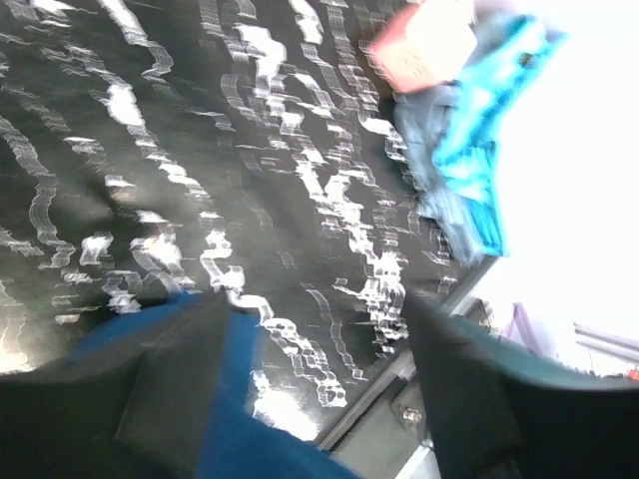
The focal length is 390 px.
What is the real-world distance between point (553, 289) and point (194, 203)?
627 millimetres

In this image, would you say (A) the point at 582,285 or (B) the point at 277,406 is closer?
(B) the point at 277,406

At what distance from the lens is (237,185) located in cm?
32.9

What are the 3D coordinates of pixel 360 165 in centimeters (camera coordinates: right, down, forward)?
(4.1, -8.0, 39.9)

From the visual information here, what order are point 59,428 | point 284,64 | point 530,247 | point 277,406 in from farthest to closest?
1. point 530,247
2. point 277,406
3. point 284,64
4. point 59,428

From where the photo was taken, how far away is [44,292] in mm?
263

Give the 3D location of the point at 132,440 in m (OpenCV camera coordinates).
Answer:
(-0.034, 0.036, 0.070)

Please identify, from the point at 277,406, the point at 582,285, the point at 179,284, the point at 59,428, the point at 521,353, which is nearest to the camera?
the point at 59,428

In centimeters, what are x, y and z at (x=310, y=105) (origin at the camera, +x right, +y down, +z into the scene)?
(-1.0, -12.7, 35.6)

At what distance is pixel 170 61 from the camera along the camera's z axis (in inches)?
11.26

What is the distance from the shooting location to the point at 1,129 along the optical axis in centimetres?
23.9

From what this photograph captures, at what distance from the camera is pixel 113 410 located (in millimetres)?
62

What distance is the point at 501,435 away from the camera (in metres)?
0.07

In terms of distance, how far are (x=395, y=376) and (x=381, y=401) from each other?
3.4 cm

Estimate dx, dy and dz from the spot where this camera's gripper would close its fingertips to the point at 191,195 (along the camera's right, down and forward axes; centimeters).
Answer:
(-10.1, -5.8, 15.9)

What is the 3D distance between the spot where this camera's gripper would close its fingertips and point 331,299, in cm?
25.8

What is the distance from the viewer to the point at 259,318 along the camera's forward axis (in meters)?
0.36

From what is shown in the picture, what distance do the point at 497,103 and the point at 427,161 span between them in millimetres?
91

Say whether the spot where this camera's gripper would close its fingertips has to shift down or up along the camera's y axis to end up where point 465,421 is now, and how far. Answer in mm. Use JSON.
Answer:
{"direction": "down", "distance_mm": 18}

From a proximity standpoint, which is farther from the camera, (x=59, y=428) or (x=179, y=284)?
(x=179, y=284)

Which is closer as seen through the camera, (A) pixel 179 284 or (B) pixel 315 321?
(A) pixel 179 284

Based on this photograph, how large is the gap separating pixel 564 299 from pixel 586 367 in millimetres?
199

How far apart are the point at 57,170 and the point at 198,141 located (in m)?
0.10

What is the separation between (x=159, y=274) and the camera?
0.30 m

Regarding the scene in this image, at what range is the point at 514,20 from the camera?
442 mm

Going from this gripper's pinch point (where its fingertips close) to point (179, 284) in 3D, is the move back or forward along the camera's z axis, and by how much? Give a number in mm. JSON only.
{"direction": "forward", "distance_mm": 165}

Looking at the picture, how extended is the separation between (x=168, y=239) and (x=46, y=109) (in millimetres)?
116
